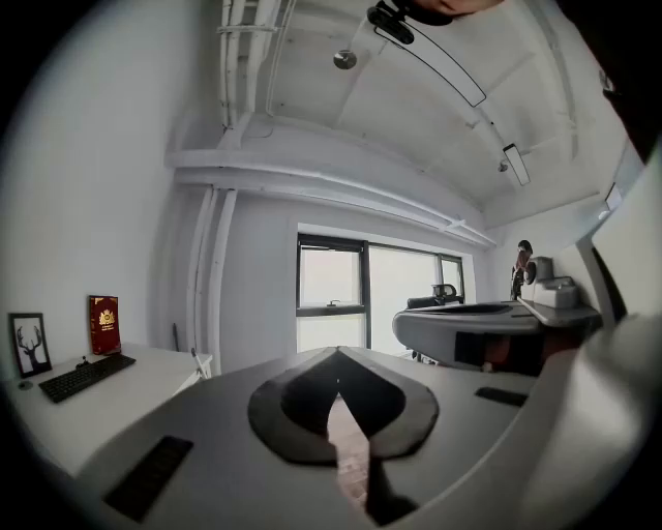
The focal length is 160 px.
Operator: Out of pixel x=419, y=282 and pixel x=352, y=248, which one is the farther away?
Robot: Pixel x=419, y=282
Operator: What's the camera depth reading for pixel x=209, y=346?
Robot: 2.9 feet
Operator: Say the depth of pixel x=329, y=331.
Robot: 5.7 feet
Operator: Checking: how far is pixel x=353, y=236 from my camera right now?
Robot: 6.2 feet
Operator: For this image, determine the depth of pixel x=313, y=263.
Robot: 6.0 feet
